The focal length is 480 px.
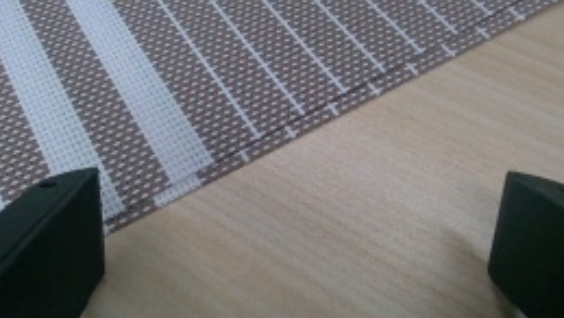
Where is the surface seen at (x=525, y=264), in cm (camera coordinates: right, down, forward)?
(4.1, 1.8, 8.2)

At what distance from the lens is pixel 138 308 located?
0.10 m

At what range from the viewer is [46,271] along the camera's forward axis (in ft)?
0.20

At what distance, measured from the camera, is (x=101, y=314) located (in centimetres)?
9.4

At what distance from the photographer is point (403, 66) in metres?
0.13

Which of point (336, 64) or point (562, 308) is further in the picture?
point (336, 64)

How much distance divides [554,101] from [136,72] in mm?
109

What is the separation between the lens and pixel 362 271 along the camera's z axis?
10.2cm

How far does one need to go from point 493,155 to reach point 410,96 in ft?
0.08

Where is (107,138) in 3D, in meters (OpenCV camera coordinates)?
(-0.043, -0.005, 0.113)

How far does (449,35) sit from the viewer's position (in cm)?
13.5

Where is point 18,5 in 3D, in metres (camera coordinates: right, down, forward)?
(-0.077, -0.045, 0.132)

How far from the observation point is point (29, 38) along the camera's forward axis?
127 mm

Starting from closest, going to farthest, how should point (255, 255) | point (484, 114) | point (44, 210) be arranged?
point (44, 210)
point (255, 255)
point (484, 114)

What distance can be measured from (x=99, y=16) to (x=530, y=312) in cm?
12.5

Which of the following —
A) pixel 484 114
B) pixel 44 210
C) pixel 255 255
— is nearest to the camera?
pixel 44 210

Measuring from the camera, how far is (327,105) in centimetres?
12.2

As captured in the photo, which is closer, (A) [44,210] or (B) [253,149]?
(A) [44,210]

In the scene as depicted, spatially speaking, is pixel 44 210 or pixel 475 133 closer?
pixel 44 210

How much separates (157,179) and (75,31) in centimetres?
5.4

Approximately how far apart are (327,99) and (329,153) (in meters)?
0.02

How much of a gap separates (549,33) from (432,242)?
7.6cm

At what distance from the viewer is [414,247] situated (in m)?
0.11
